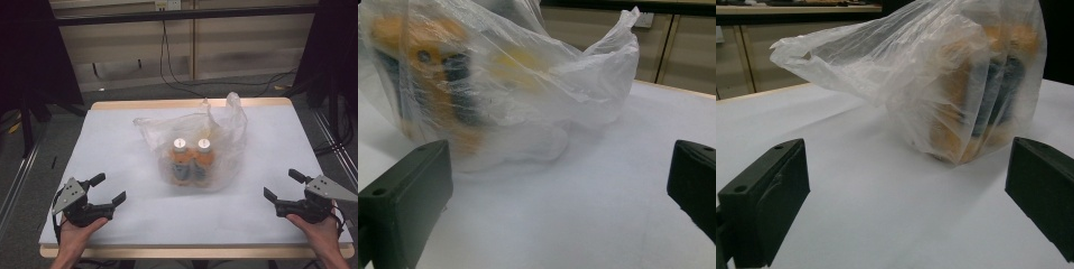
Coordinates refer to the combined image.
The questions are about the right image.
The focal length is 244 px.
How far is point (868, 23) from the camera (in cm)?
28.0
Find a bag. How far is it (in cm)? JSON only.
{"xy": [936, 79], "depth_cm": 21.0}
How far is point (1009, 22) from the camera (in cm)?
22.0
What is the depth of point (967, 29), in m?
0.192
